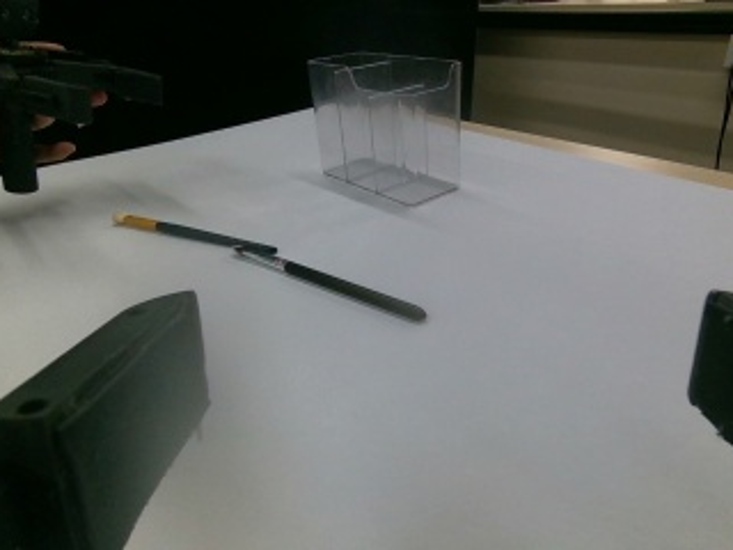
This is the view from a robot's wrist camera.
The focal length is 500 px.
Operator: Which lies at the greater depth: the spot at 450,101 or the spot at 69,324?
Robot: The spot at 450,101.
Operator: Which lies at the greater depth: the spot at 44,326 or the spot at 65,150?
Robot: The spot at 65,150.
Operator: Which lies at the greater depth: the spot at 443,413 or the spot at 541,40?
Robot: The spot at 541,40.
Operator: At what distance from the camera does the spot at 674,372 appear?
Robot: About 8.2 inches.
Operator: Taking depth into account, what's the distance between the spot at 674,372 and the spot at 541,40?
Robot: About 57.3 inches.
